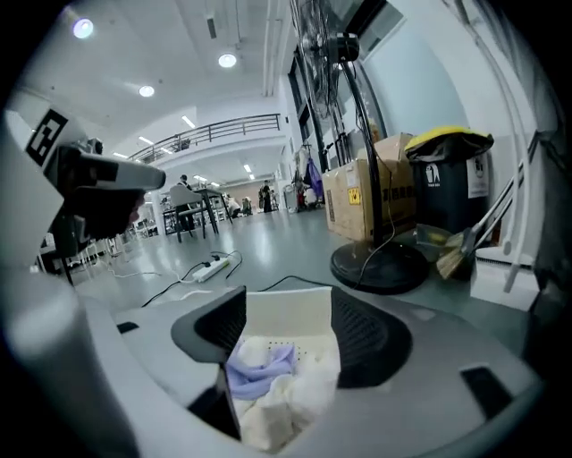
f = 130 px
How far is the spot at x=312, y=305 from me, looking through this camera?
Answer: 0.254 meters
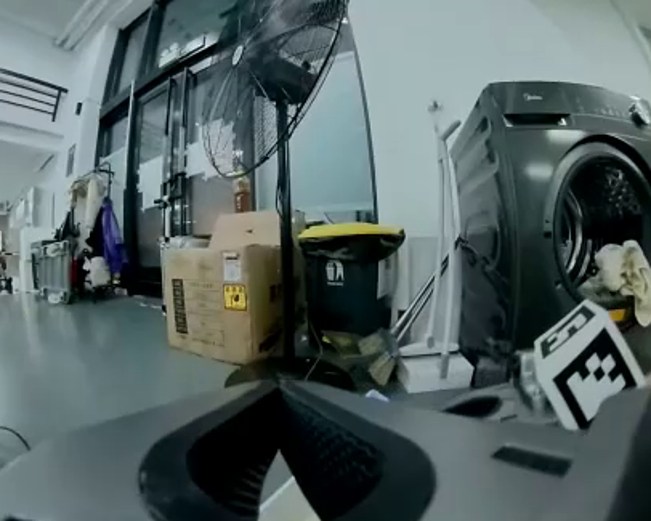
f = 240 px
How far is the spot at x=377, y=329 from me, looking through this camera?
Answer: 1.028 meters
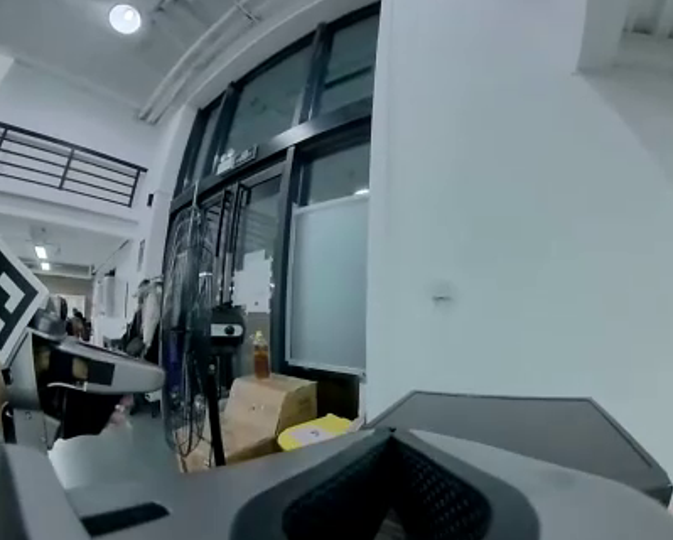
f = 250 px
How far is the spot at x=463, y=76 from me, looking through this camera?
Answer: 1.184 meters
